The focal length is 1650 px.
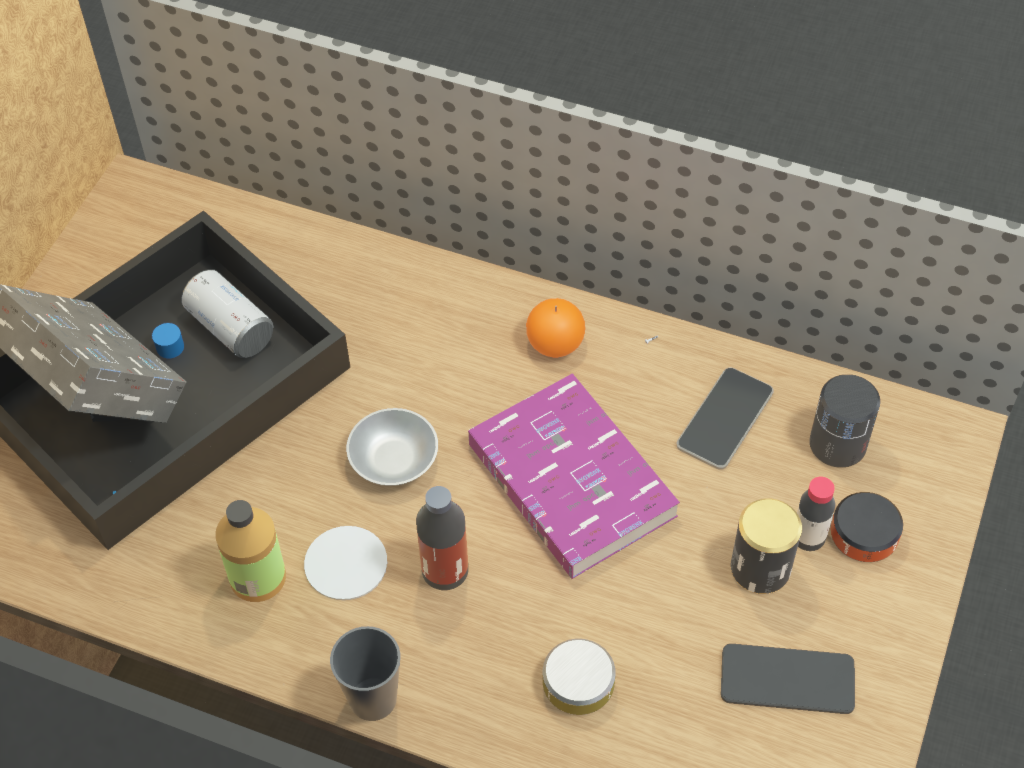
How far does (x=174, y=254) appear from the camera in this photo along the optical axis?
2275 millimetres

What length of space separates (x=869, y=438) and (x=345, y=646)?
2.335 feet

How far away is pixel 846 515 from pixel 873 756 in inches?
11.85

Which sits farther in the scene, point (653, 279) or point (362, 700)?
point (653, 279)

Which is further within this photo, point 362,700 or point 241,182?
point 241,182

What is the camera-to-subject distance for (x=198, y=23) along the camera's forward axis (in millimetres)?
2278

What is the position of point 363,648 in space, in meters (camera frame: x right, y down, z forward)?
(-0.171, 0.305, 1.905)

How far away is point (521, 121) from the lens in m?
2.19

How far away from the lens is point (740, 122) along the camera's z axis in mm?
3757

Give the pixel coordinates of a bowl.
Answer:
(392,446)

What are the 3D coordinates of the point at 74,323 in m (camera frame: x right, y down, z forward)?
(-0.547, -0.076, 2.069)

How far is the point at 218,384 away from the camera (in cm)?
220.4

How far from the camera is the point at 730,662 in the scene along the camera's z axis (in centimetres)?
195.6

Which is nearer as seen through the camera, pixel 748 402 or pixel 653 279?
pixel 748 402

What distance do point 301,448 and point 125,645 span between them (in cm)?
33.9

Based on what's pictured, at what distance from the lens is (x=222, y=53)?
7.578 ft

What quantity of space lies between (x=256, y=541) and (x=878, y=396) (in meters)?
0.78

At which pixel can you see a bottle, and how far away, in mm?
[442, 540], 1926 mm

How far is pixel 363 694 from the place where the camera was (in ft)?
6.05
